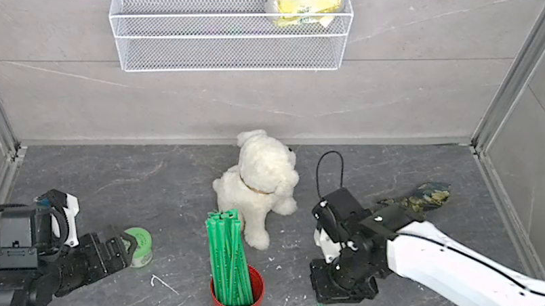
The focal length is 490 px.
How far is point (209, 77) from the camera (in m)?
1.124
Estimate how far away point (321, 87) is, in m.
1.145
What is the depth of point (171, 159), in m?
1.207
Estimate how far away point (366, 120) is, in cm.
122.4
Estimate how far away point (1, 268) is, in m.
0.593
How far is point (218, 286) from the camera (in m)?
0.870
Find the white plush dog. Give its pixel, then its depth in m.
(262, 183), 0.945 m
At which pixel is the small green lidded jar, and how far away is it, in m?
(143, 249), 0.991 m
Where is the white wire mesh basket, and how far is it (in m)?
(297, 25), 0.909 m
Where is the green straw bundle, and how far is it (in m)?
(233, 282), 0.863 m
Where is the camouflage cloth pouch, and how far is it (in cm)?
(428, 196), 107.3 cm
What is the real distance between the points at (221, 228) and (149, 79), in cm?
46.4
